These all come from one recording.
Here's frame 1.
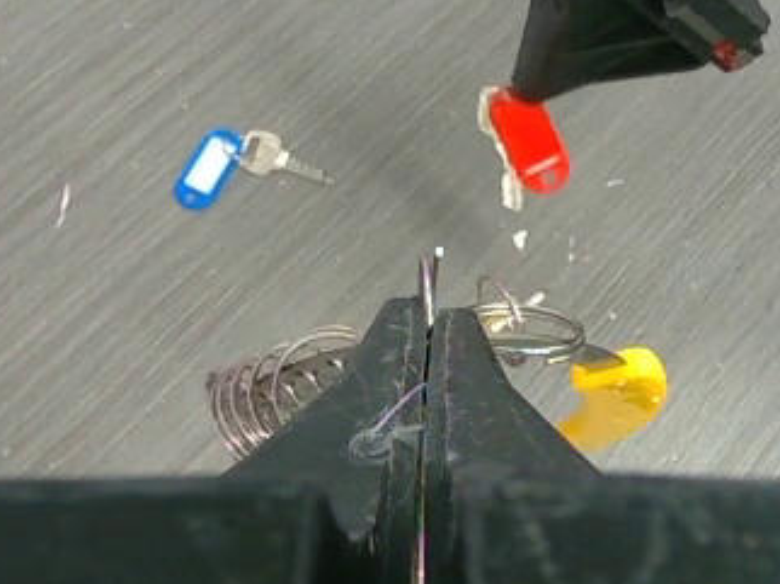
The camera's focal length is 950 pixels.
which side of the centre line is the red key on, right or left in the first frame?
Right
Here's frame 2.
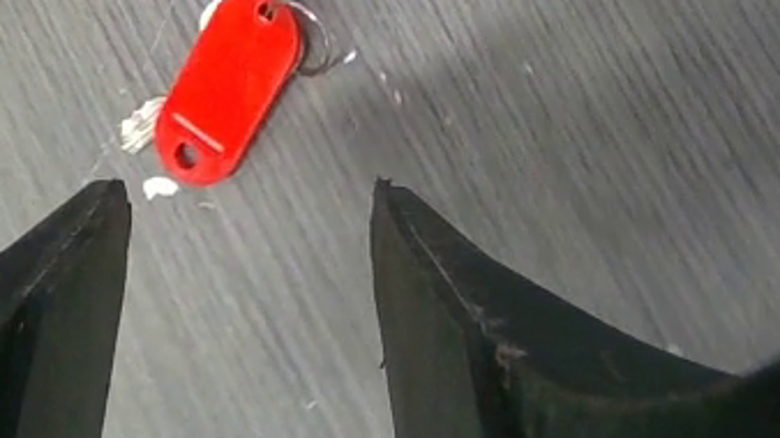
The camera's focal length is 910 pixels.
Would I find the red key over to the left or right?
Left
